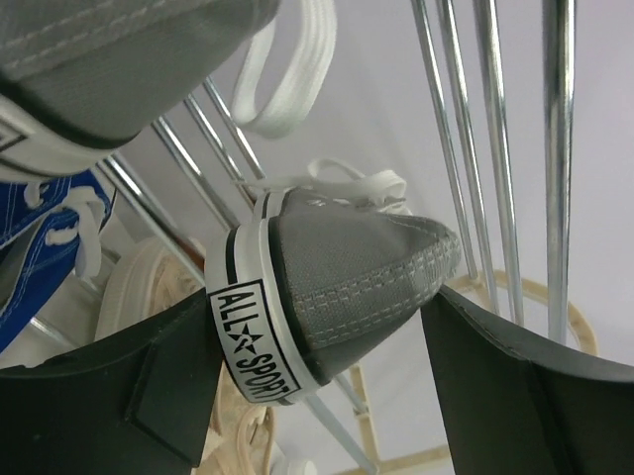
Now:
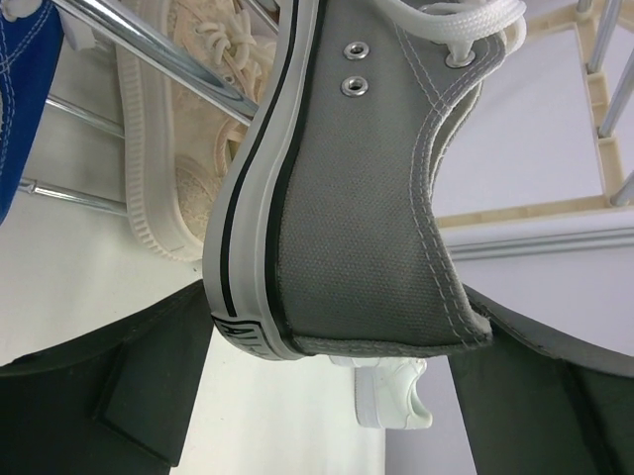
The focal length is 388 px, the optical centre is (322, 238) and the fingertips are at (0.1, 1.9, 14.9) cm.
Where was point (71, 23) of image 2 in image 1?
[88, 251]
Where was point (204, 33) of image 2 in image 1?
[184, 281]
